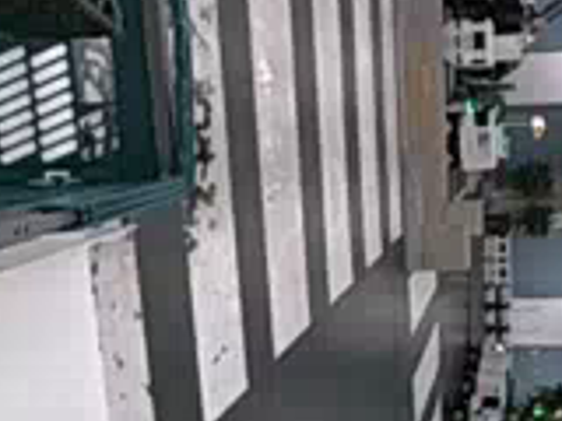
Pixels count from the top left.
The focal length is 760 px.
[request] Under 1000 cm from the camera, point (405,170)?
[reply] Yep.
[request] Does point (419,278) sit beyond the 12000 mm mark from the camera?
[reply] Nope.
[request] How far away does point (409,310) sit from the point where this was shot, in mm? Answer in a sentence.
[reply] Looking through the camera, point (409,310) is about 6579 mm away.
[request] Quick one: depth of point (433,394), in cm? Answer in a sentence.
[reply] Relative to the camera, point (433,394) sits at a depth of 796.8 cm.
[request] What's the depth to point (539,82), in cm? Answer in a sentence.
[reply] Point (539,82) lies at roughly 1234.9 cm from the camera.
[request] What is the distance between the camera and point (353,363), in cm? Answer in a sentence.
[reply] The camera sees point (353,363) at a depth of 459.7 cm.
